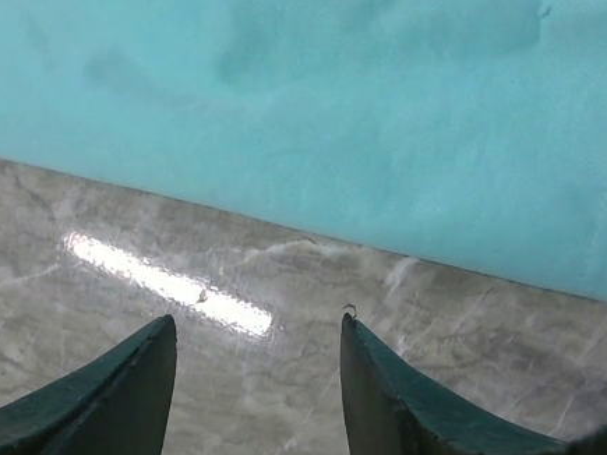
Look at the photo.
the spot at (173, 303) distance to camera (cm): 25.3
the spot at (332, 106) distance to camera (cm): 22.6
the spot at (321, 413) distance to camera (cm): 23.2
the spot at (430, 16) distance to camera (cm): 21.5
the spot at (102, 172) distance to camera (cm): 25.3
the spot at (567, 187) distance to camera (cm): 19.7
